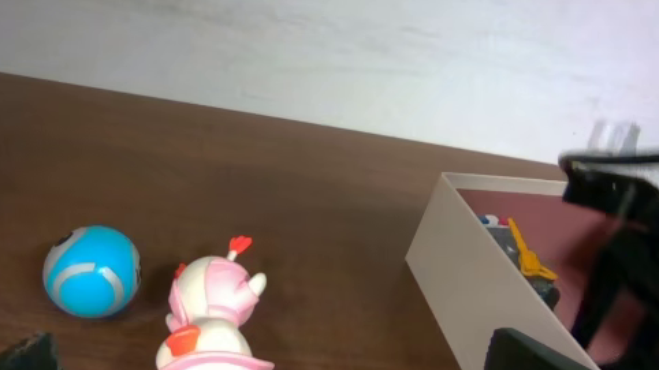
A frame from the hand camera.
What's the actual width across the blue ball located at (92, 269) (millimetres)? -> Somewhere near 56 mm.
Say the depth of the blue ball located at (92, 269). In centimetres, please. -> Estimated at 26.4 cm.
